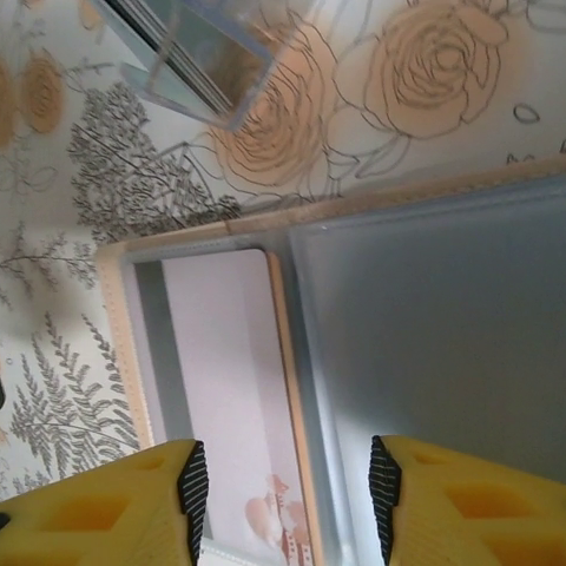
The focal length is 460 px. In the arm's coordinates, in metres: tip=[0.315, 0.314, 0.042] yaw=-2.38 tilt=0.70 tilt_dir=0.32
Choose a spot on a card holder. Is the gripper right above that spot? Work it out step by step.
Card holder: pixel (480, 323)
Going straight down, the gripper lands at: (331, 426)
Offset right in the picture ~ 0.029 m
Offset up in the picture ~ 0.026 m
Picture right, in the arm's axes = (cos(yaw), sin(yaw)) = (cos(-2.38), sin(-2.38)) = (-0.724, -0.690)
Picture up, in the arm's axes = (-sin(yaw), cos(yaw)) = (0.690, -0.724)
Move = offset right * picture right + offset up * picture up = 0.029 * (-0.724, -0.690) + 0.026 * (0.690, -0.724) = (-0.003, -0.039) m
New position = tip + move = (0.315, 0.314) + (-0.003, -0.039) = (0.312, 0.275) m
Distance to move = sqrt((-0.003)**2 + (-0.039)**2) = 0.039 m
Lined up (within 0.02 m)? 0.039 >= 0.02, so no
